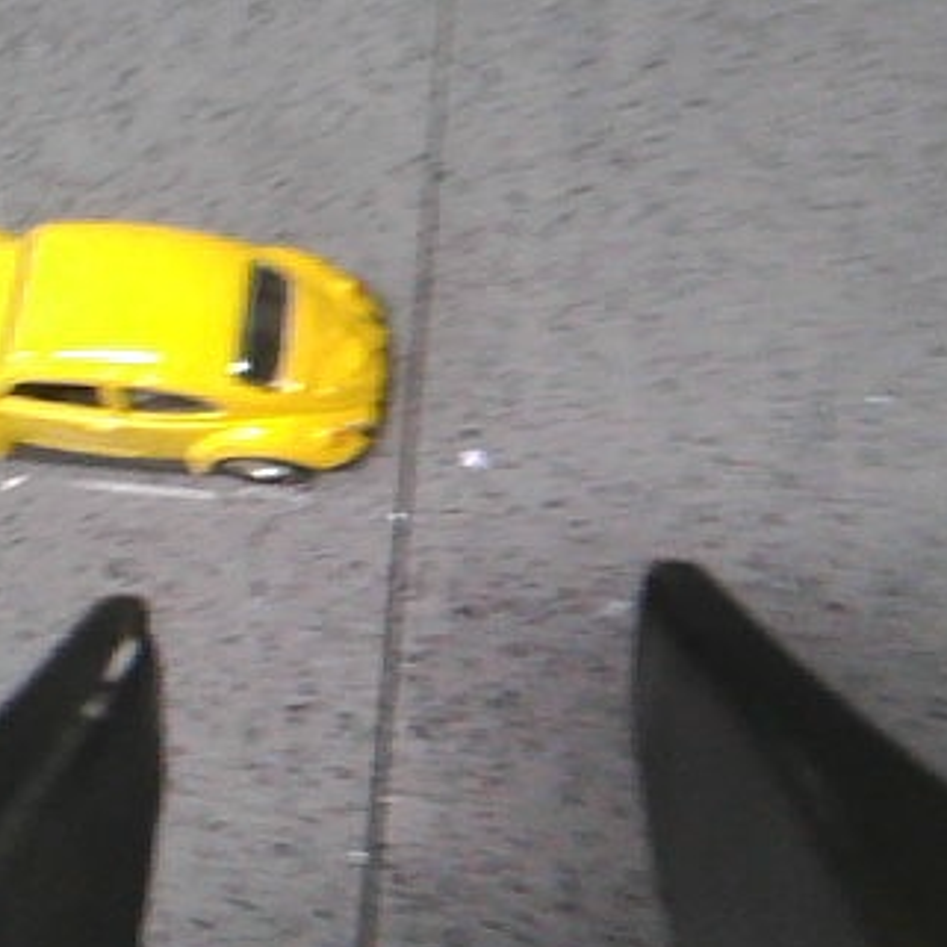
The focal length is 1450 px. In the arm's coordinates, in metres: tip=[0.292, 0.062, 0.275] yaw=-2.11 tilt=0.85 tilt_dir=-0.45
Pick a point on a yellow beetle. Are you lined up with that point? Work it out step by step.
Yellow beetle: at (199, 349)
Going straight down, the gripper lands at: (521, 904)
Offset right in the picture: about -0.054 m
Offset up in the picture: about 0.096 m
Picture right, in the arm's axes = (cos(yaw), sin(yaw)) = (cos(-2.11), sin(-2.11)) = (-0.513, -0.858)
Picture up, in the arm's axes = (-sin(yaw), cos(yaw)) = (0.858, -0.513)
Move = offset right * picture right + offset up * picture up = -0.054 * (-0.513, -0.858) + 0.096 * (0.858, -0.513) = (0.110, -0.003) m
Goal = tip + move = (0.292, 0.062) + (0.110, -0.003) = (0.402, 0.059) m
Distance to move = sqrt(0.110^2 + (-0.003)^2) = 0.110 m
Lined up (within 0.02 m)? 0.110 >= 0.02, so no
